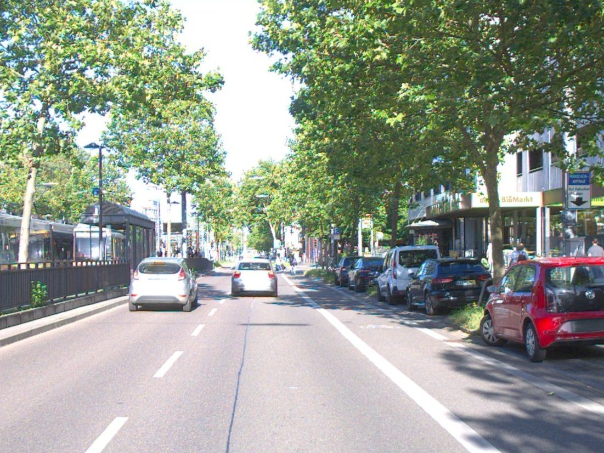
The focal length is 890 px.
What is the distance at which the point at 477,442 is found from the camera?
23.7 feet

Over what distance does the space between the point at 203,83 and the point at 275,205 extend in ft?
166

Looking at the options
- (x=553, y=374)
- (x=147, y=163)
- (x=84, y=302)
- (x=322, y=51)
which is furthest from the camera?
(x=147, y=163)

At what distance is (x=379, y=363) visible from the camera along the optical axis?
41.1 feet

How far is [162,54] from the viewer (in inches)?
851

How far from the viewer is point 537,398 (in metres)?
9.59

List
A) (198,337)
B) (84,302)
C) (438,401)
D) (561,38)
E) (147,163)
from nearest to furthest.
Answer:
(438,401)
(561,38)
(198,337)
(84,302)
(147,163)

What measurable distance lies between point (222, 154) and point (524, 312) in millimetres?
44116

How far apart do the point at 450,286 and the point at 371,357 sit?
9.72 m

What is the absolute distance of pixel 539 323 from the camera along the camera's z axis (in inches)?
511

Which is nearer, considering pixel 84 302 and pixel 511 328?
pixel 511 328

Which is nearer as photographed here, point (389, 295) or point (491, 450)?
point (491, 450)

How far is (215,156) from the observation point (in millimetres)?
56561

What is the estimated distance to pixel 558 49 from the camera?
16.3m

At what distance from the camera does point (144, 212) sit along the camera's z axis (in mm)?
41158

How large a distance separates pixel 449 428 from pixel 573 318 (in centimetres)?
573

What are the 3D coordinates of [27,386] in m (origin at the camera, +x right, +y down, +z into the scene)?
(-3.12, 1.74, 9.95)

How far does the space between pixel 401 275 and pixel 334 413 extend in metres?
20.0

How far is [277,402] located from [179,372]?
2.79 m

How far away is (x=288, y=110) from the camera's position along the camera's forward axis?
68.0 feet

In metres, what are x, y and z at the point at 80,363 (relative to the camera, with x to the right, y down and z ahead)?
(-3.12, 1.83, 12.33)

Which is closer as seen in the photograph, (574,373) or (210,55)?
(574,373)

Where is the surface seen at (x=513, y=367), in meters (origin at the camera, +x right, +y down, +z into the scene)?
(2.91, 1.85, 12.24)
